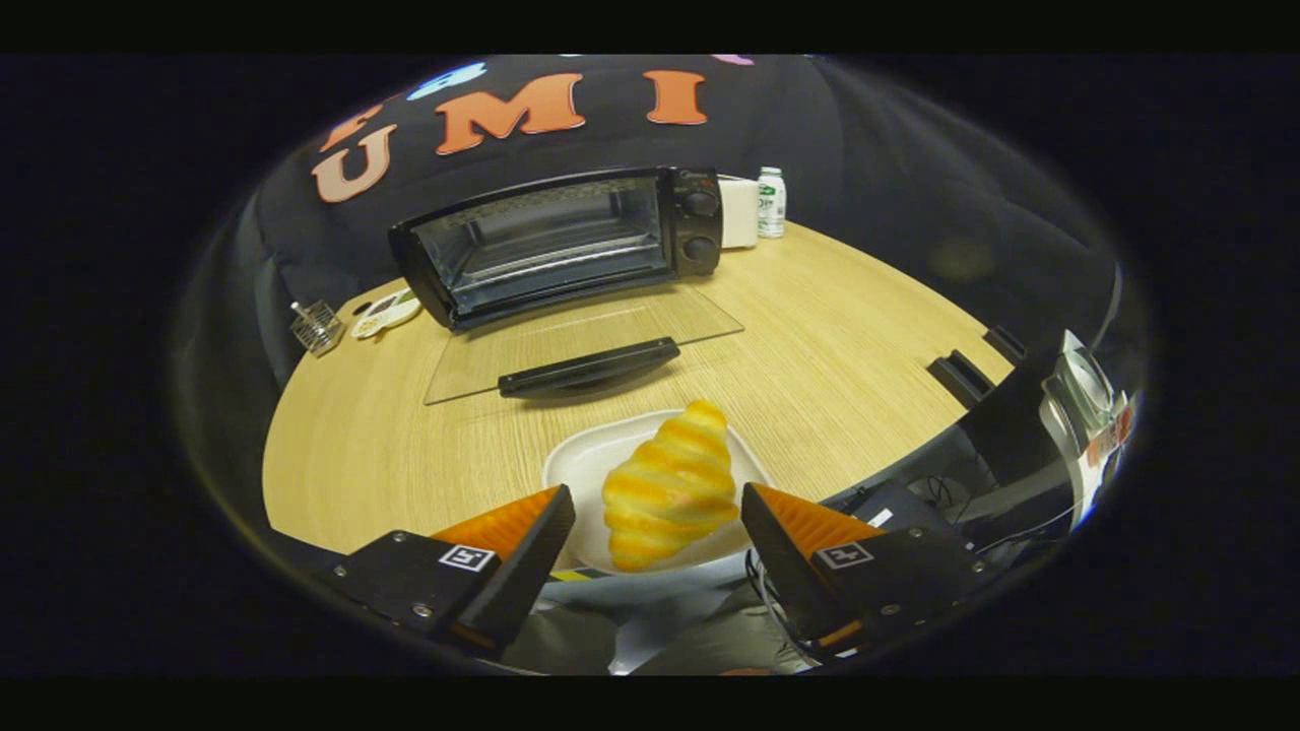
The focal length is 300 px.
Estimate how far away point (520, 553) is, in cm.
8.4
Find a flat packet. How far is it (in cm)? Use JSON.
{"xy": [387, 314], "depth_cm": 33.7}
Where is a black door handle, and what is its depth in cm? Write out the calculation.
Location: (588, 368)
Opposite edges: (499, 392), (679, 348)
Apparent span = √((679 - 499)² + (392 - 348)²) = 185 px
Actual span ≈ 13.6 cm
Distance from the camera = focal length · actual span / apparent span = 300 · 13.6 / 185 = 22.1 cm
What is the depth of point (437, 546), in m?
0.073
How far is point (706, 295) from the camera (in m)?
0.279
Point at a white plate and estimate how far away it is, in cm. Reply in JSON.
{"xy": [583, 468], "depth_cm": 17.9}
